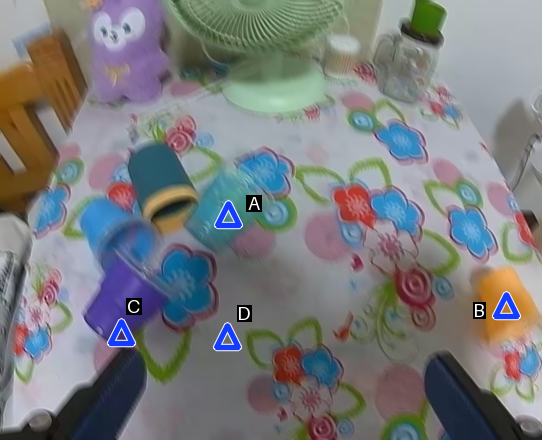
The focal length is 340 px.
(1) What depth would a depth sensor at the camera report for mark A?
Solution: Maybe 0.337 m.
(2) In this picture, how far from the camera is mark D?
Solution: 0.321 m, roughly.
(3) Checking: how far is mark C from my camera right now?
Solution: About 0.280 m.
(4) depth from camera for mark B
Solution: Close to 0.289 m.
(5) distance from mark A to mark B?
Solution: Close to 0.315 m.
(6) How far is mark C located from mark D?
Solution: The distance is about 0.106 m.
